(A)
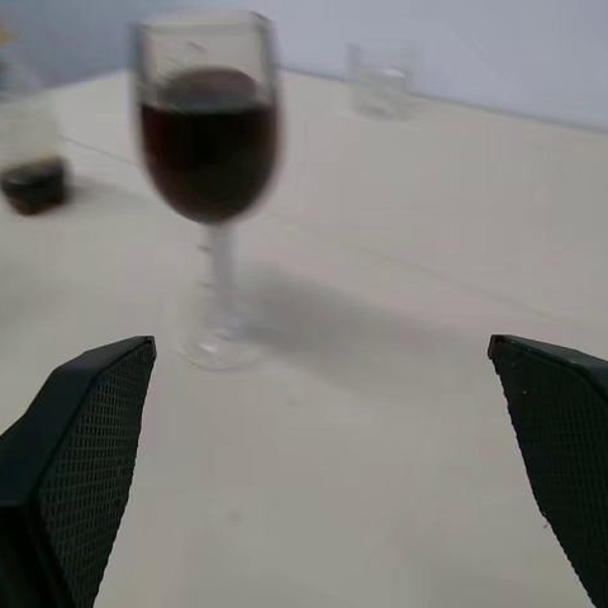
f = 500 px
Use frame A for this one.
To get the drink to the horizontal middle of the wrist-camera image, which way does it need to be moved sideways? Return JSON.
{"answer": "right"}
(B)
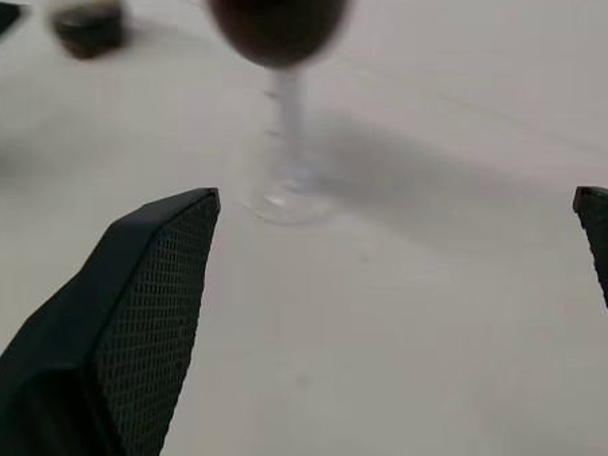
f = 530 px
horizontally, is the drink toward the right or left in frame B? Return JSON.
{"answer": "left"}
